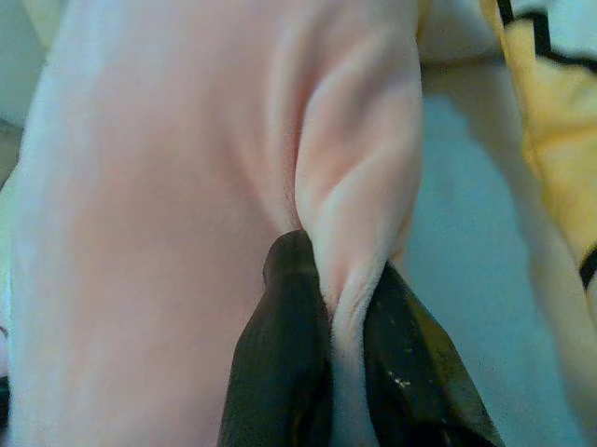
estimated 3D distance, pixel (215, 197) to pixel (156, 207) - 2 cm.
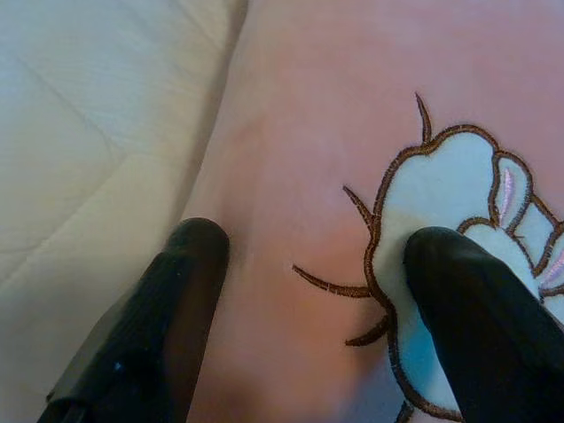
estimated 3D distance, pixel (105, 173) to pixel (522, 58) - 17 cm.
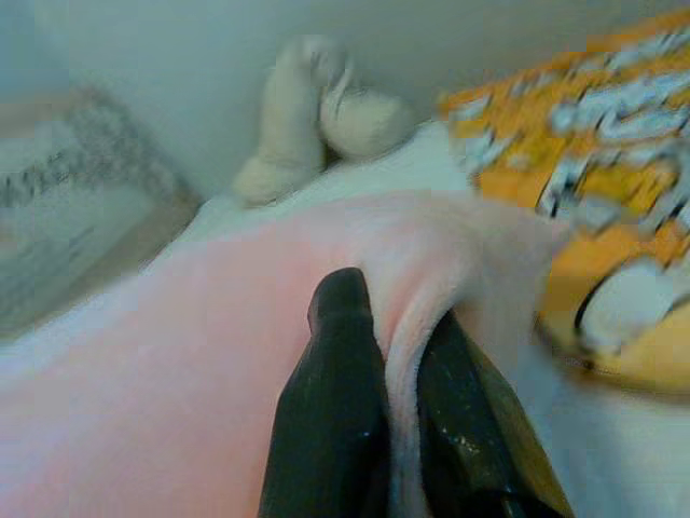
estimated 3D distance, pixel (353, 287) to pixel (672, 23) - 117 cm.
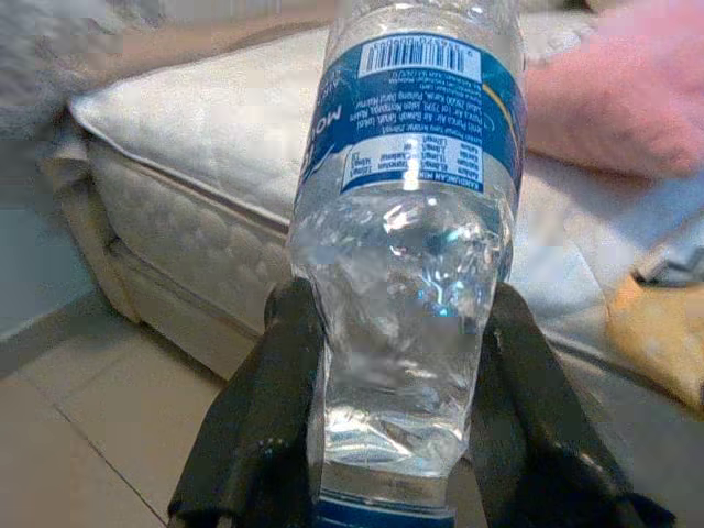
estimated 3D distance, pixel (564, 155) to pixel (279, 210) - 32 cm.
